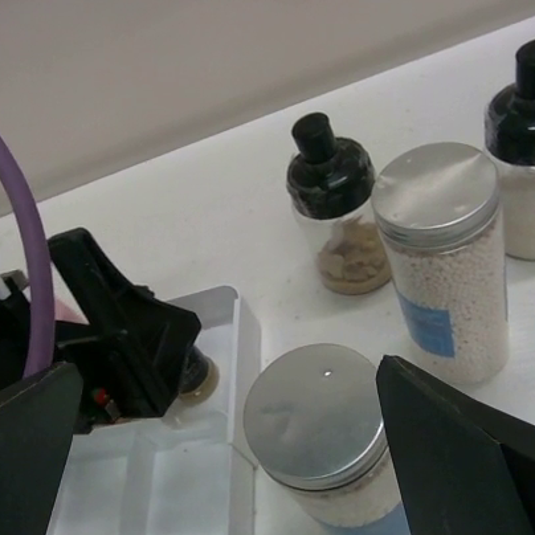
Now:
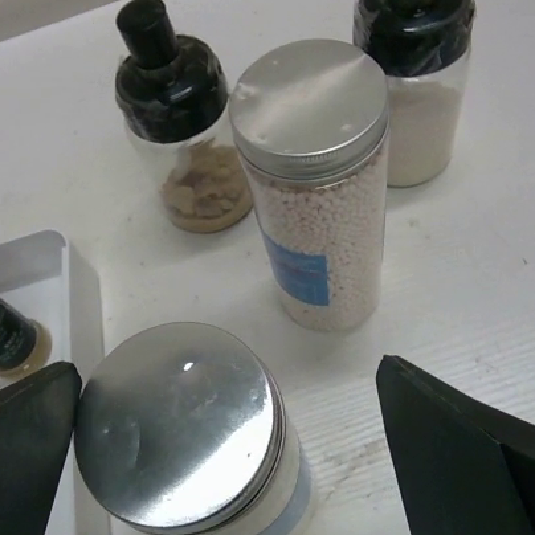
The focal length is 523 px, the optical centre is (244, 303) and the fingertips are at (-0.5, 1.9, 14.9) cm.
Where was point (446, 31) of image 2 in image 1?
out of view
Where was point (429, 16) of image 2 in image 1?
out of view
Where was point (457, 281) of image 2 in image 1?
out of view
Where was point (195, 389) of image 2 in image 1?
[330, 390]
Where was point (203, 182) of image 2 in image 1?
[352, 252]
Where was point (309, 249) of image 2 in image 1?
[434, 305]
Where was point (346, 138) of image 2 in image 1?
[461, 215]
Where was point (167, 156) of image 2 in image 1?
[324, 230]
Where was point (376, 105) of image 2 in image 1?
[486, 191]
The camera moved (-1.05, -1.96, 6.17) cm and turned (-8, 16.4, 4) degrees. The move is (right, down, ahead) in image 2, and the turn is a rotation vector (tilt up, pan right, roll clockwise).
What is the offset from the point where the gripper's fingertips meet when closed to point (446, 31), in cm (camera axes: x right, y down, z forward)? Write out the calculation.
In image 1: out of view, so can't triangulate
Depth by eye ≈ 24.6 cm
Right of the camera ≈ 9.6 cm
Down from the camera ≈ -13.0 cm
Offset = (right, down, depth) − fingertips = (9.6, -13.0, 24.6) − (-0.5, 1.9, 14.9) = (10.1, -14.9, 9.7) cm
Would closing now pinch that exact spot? no
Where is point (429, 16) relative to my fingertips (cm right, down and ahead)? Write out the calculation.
In image 1: out of view, so can't triangulate
Depth by eye ≈ 24.4 cm
Right of the camera ≈ 8.8 cm
Down from the camera ≈ -13.6 cm
Offset = (right, down, depth) − fingertips = (8.8, -13.6, 24.4) − (-0.5, 1.9, 14.9) = (9.3, -15.5, 9.5) cm
Would closing now pinch that exact spot? no
